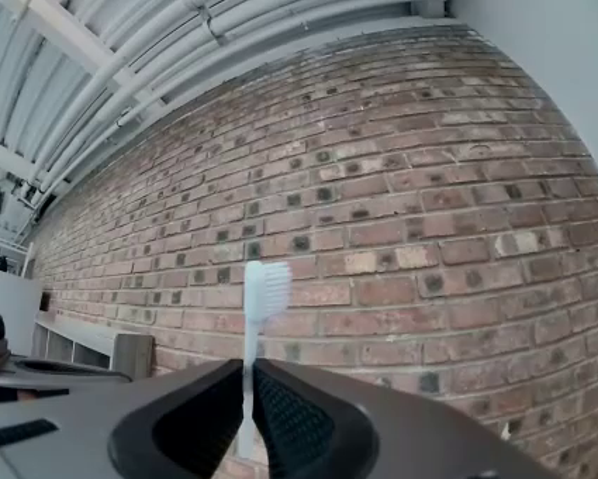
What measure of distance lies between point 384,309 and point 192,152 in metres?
0.838

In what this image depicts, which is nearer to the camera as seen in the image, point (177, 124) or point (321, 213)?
point (321, 213)

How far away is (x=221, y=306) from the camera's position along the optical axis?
18.57 inches

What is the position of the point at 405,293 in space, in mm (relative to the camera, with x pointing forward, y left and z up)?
(392, -205, -98)

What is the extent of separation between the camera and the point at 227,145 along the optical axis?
2.295ft

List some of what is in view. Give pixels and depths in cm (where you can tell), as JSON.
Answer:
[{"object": "white toothbrush", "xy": [256, 299]}, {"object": "brick wall", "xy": [398, 223], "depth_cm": 44.7}]

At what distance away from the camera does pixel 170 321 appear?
48.9cm

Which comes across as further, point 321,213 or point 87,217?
point 87,217

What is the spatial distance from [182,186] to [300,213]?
47.7 centimetres

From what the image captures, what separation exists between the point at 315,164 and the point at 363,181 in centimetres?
13.3

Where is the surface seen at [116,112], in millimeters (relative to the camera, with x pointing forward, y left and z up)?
(881, 1033, 805)

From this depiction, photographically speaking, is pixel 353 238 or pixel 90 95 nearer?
pixel 353 238

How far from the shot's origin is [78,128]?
2.886 feet

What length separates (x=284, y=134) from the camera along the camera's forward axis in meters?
0.636

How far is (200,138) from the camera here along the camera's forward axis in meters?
0.778

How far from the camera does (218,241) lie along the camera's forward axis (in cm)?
54.8

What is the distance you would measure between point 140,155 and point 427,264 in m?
1.329

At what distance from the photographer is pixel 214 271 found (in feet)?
1.691
